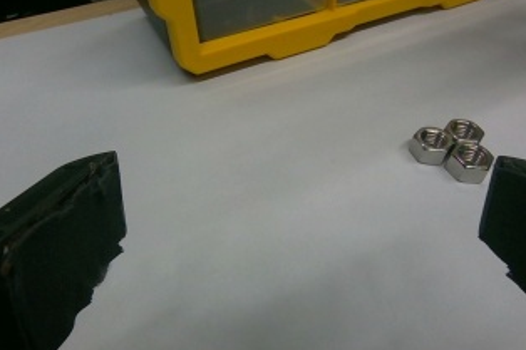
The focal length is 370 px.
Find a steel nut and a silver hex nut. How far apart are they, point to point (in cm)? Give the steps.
Steel nut: pixel (431, 141), depth: about 21.5 cm
Silver hex nut: pixel (464, 129), depth: about 21.4 cm
Difference in the image plane: about 2.1 cm
Depth difference = 21.5 - 21.4 = 0.1 cm
Straight-line distance = sqrt(difference in the image plane^2 + depth difference^2) = sqrt(2.1^2 + 0.1^2) = 2.1 cm
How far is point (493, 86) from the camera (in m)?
0.27
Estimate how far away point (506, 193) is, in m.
0.08
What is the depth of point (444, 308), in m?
0.15
